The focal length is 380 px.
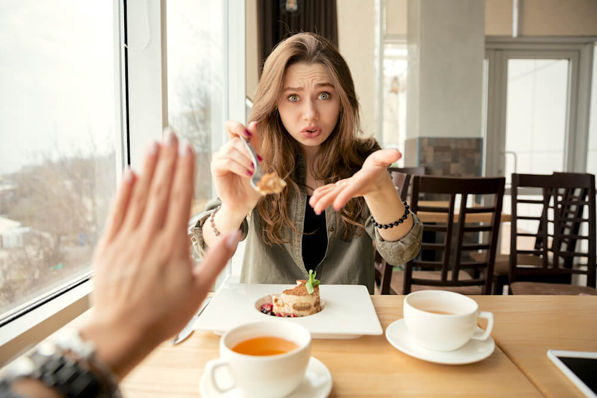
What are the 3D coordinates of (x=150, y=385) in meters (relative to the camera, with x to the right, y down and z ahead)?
(-0.22, 0.28, 0.57)

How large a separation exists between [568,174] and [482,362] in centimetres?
207

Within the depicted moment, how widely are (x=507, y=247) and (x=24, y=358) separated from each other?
527 centimetres

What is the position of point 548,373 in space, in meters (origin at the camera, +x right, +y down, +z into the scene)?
(0.40, 0.28, 0.62)

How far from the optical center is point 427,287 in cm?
201

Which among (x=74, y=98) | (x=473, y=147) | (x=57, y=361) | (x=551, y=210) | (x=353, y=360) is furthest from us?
(x=551, y=210)

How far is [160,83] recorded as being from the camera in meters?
1.33

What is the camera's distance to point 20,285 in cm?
89

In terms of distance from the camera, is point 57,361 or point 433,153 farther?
point 433,153

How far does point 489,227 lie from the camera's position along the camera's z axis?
5.91ft

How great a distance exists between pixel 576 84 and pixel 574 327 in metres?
4.95

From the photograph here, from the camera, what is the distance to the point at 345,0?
455 cm

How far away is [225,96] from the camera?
10.1 feet

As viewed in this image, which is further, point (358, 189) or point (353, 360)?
point (358, 189)

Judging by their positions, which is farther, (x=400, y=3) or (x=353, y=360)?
(x=400, y=3)

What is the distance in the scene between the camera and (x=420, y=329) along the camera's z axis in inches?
25.7

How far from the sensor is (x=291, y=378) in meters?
0.49

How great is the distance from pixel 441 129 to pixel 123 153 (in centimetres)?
350

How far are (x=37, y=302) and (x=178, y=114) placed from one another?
4.08ft

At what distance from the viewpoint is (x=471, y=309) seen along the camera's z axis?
705 mm

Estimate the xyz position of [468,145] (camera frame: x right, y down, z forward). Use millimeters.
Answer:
(1799, -563, 4070)

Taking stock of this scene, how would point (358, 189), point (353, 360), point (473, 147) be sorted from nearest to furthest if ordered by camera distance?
1. point (353, 360)
2. point (358, 189)
3. point (473, 147)

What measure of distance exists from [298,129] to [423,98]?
325cm
